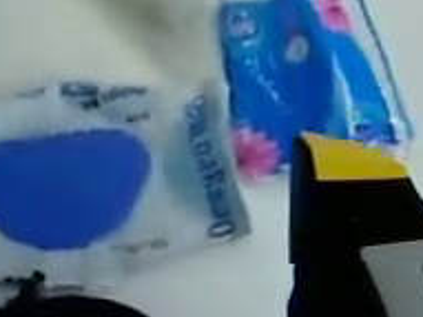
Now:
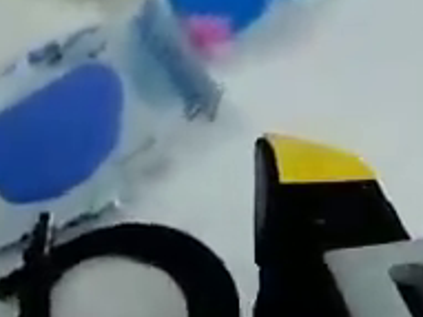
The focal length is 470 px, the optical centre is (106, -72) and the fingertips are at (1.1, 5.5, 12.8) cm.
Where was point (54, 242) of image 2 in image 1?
[40, 298]
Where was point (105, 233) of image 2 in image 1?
[86, 302]
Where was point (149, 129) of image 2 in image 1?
[166, 228]
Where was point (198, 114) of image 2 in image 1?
[221, 235]
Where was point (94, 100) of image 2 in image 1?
[117, 170]
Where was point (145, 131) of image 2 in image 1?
[160, 227]
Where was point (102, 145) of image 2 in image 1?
[112, 219]
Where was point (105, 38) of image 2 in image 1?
[150, 108]
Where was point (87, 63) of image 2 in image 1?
[122, 128]
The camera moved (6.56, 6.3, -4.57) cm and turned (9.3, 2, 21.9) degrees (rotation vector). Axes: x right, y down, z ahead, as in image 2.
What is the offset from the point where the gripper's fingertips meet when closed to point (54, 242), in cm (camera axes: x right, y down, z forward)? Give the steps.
Match in image 1: (40, 298)
Lens distortion: too large to triangulate
Depth by eye ≈ 20.6 cm
Right of the camera ≈ -2.8 cm
Down from the camera ≈ 16.5 cm
From the fingertips = (right, down, depth) - fingertips = (-2.8, 16.5, 20.6) - (1.1, 5.5, 12.8) = (-3.9, 11.0, 7.8) cm
Would closing now pinch that exact spot? no
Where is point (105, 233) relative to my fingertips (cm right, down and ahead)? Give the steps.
Match in image 1: (86, 302)
Lens distortion: too large to triangulate
Depth by eye ≈ 20.2 cm
Right of the camera ≈ -0.1 cm
Down from the camera ≈ 15.5 cm
From the fingertips = (right, down, depth) - fingertips = (-0.1, 15.5, 20.2) - (1.1, 5.5, 12.8) = (-1.2, 10.0, 7.4) cm
Would closing now pinch that exact spot? no
